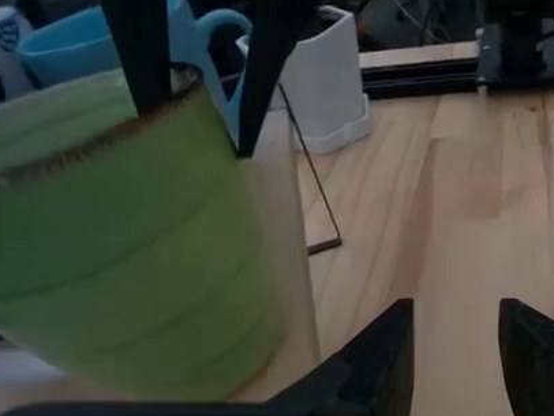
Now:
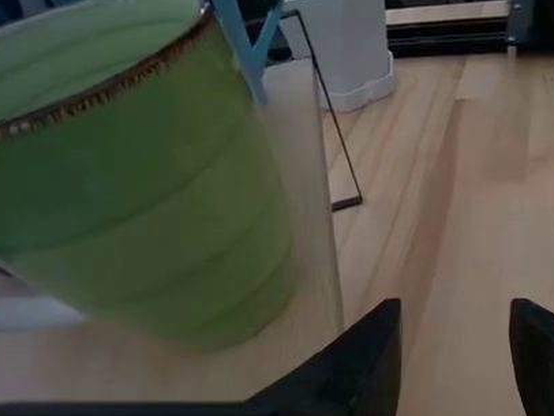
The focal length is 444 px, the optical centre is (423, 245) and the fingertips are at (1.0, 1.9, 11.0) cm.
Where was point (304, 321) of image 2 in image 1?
[283, 377]
